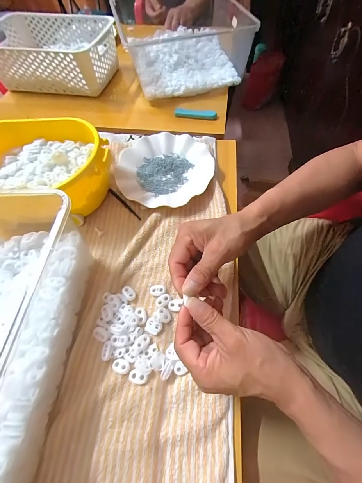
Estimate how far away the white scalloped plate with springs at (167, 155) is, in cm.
46.6
